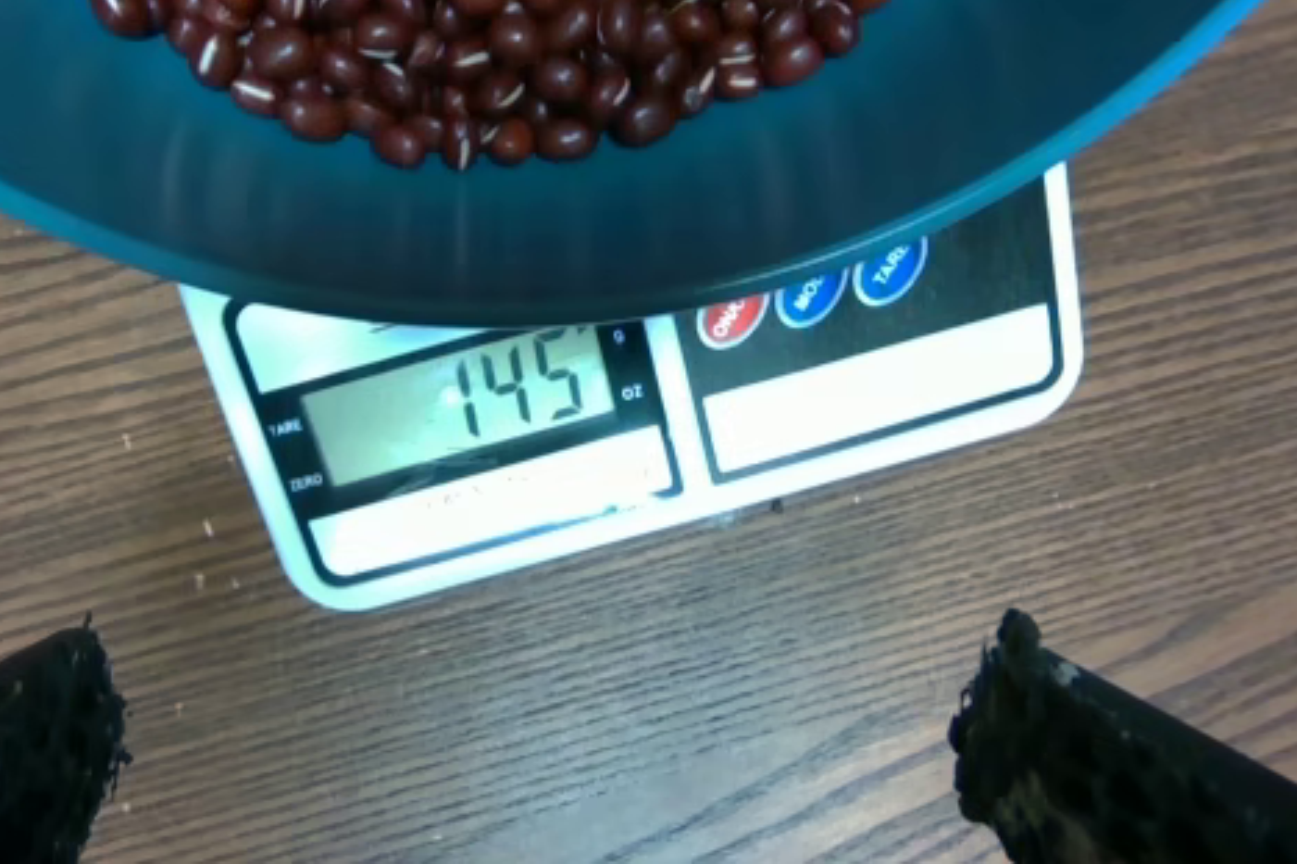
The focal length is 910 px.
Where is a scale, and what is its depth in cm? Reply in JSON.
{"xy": [462, 451], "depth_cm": 16.1}
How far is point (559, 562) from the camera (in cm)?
18.2
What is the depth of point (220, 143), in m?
0.105
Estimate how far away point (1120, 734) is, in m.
0.075
